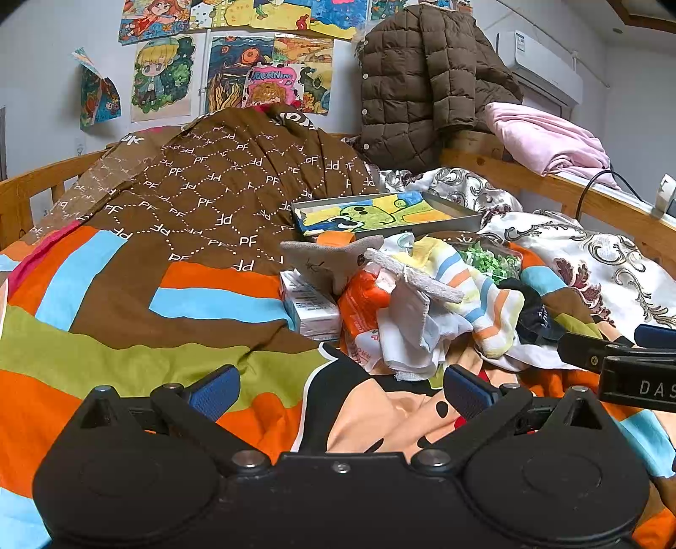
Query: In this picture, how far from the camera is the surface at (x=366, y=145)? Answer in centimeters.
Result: 99.0cm.
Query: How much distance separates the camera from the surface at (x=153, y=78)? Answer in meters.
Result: 0.847m.
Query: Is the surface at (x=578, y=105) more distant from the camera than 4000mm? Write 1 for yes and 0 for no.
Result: 0
